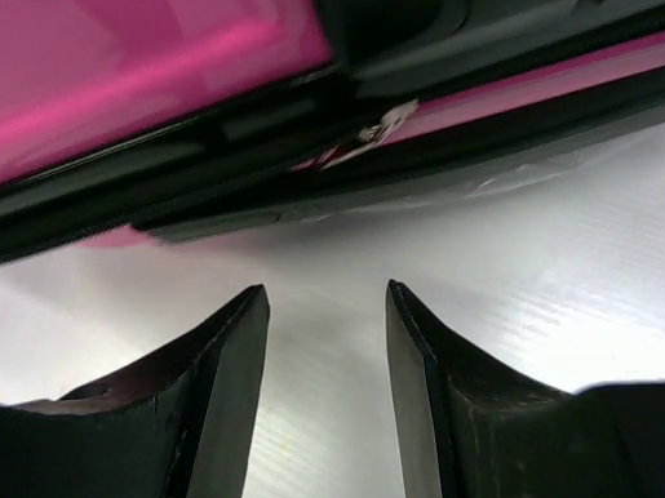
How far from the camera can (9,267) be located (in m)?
0.271

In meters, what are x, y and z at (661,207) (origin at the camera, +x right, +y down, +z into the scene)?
(0.136, -0.017, 0.206)

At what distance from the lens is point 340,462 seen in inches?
8.44

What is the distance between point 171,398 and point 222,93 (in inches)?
2.46

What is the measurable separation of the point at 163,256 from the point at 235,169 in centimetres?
14.9

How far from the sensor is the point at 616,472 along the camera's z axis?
30mm

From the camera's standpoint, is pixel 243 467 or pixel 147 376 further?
pixel 243 467

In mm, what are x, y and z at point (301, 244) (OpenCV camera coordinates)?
(-14, -2, 238)

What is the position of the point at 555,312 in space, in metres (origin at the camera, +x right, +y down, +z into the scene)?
(0.091, 0.026, 0.207)

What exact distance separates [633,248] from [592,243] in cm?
1.6

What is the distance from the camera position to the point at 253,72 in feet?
0.335

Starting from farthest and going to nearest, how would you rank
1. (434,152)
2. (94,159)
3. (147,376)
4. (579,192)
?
1. (579,192)
2. (434,152)
3. (94,159)
4. (147,376)

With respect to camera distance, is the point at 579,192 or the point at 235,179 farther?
the point at 579,192

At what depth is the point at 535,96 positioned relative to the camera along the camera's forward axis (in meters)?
0.142

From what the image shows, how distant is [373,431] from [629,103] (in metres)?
0.154

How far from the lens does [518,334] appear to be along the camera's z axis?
0.209 m

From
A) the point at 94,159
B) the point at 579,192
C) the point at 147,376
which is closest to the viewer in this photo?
the point at 147,376

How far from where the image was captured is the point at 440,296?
219 millimetres

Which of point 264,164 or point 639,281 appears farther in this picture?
point 639,281

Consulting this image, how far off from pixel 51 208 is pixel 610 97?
0.504 feet

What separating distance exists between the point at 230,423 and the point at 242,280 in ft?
0.476

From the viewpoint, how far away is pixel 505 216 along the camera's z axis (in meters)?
0.220

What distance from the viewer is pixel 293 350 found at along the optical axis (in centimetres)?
22.9
